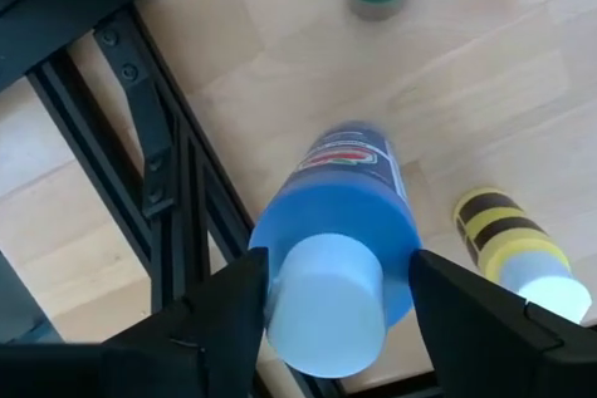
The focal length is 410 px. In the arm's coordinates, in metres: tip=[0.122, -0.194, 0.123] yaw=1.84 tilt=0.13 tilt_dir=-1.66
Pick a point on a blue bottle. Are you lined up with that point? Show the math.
Blue bottle: pixel (342, 234)
Spot straight below the gripper: (339, 265)
Gap right in the picture ≈ 0.000 m
Gap up in the picture ≈ 0.009 m
Picture right, in the arm's axes = (cos(yaw), sin(yaw)) = (cos(1.84), sin(1.84)) = (-0.266, 0.964)
Picture up, in the arm's axes = (-sin(yaw), cos(yaw)) = (-0.964, -0.266)
Move = gap right · picture right + gap up · picture up = 0.000 · (-0.266, 0.964) + 0.009 · (-0.964, -0.266) = (-0.009, -0.002) m
New position = tip + move = (0.122, -0.194) + (-0.009, -0.002) = (0.113, -0.196) m
Length of the move = √((-0.009)² + (-0.002)²) = 0.009 m
Lined up (within 0.02 m)? 0.009 < 0.02, so yes
